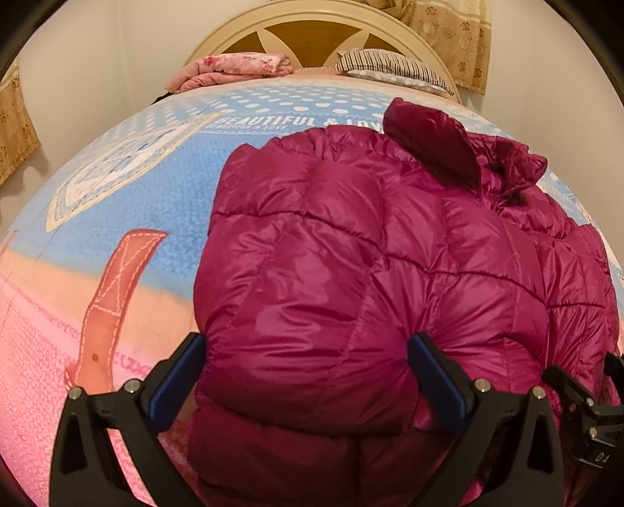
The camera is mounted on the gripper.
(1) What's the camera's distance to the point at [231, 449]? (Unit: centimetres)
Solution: about 7.2 centimetres
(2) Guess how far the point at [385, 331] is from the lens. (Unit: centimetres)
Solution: about 9.4 centimetres
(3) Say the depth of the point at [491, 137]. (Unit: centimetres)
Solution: about 22.8 centimetres
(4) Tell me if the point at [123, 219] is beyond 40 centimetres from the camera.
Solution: no
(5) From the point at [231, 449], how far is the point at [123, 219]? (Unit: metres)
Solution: about 0.204 metres
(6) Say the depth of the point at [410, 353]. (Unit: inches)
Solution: about 3.7 inches
